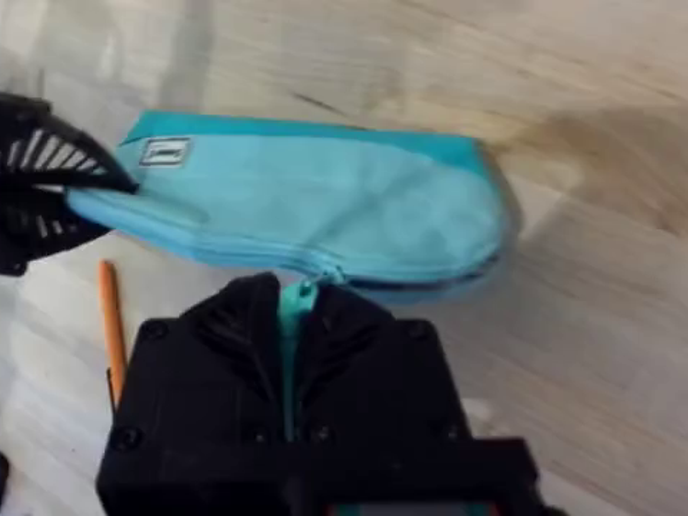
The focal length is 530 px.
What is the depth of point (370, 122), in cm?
29.6
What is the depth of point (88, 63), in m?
0.37
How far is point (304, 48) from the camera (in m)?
0.31
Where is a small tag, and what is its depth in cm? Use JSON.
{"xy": [166, 149], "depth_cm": 29.1}
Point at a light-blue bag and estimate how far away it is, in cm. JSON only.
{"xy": [360, 207], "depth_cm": 23.2}
